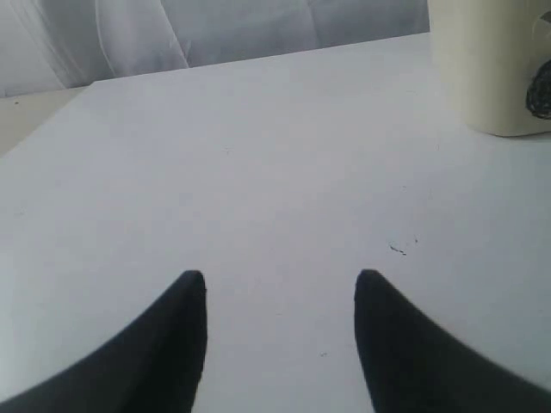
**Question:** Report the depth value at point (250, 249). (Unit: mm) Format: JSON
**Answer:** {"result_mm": 341}

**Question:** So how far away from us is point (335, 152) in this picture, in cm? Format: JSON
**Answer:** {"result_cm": 43.8}

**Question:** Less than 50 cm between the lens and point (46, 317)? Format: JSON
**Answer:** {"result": true}

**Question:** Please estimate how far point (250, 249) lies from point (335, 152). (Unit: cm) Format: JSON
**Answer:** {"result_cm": 15.4}

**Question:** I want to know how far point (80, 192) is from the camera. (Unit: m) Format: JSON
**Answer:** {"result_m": 0.488}

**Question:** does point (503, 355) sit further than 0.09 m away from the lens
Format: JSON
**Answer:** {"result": true}

